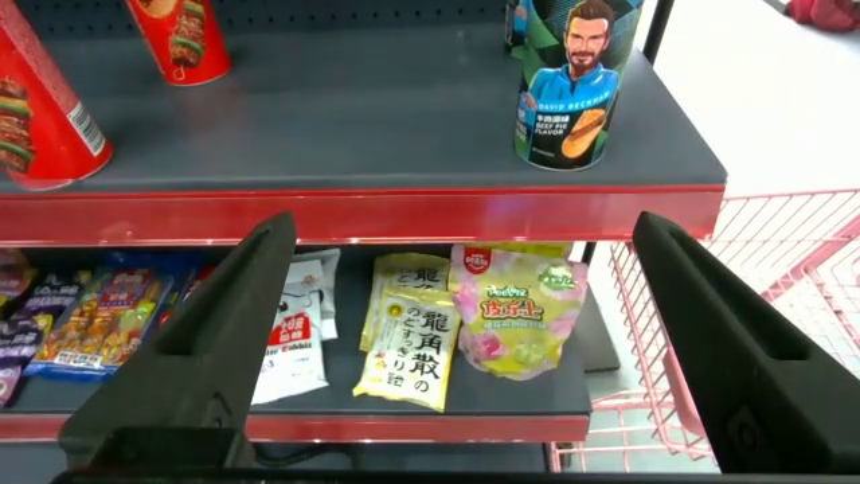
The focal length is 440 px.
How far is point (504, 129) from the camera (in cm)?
35.0
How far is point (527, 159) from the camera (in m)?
0.32
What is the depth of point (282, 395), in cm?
65.7
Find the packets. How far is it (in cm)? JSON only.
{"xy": [418, 330], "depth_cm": 71.1}
